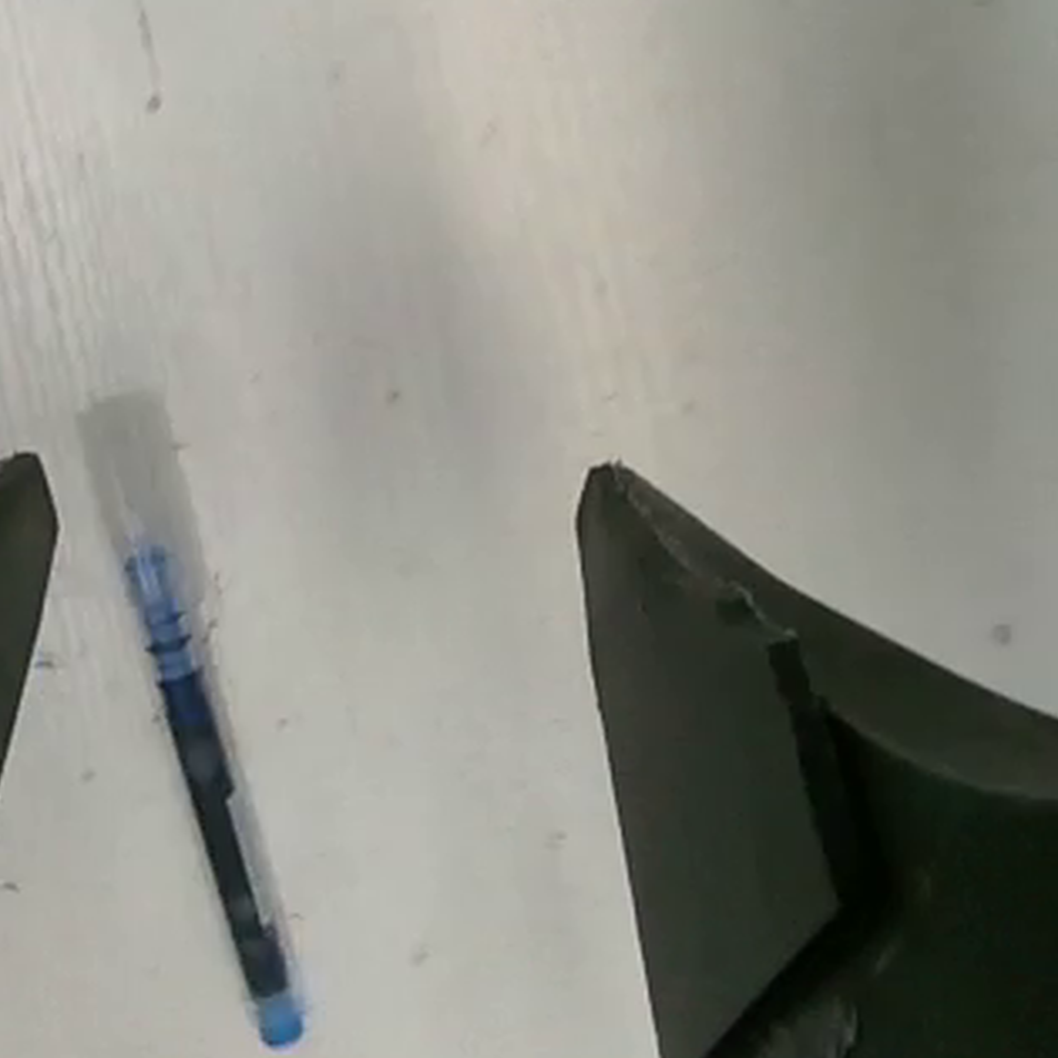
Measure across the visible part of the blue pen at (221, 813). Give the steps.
True size ≈ 14.5 cm
Edge pixels: (117, 396), (279, 1045)
Apparent size = sqrt((279 - 117)^2 + (1045 - 396)^2) = 669 px
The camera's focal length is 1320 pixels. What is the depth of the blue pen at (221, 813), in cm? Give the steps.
Depth = focal length * true size / apparent size = 1320 * 14.5 / 669 = 28.6 cm
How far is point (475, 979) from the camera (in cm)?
28.3
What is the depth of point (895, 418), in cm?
26.2
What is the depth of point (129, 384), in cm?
26.0
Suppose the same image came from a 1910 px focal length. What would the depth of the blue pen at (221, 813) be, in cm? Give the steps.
Depth = focal length * true size / apparent size = 1910 * 14.5 / 669 = 41.4 cm
